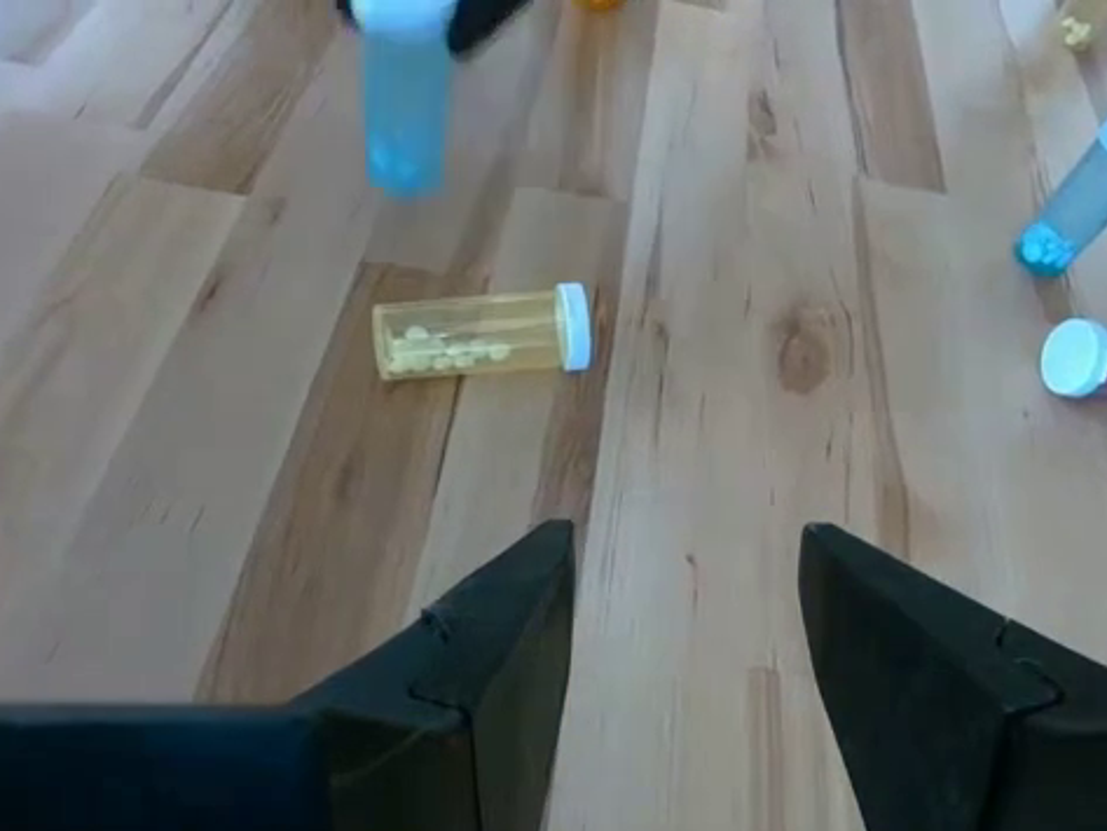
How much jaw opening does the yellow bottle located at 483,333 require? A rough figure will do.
Best guess: 25 millimeters.
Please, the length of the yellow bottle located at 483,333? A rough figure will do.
Roughly 66 millimeters.
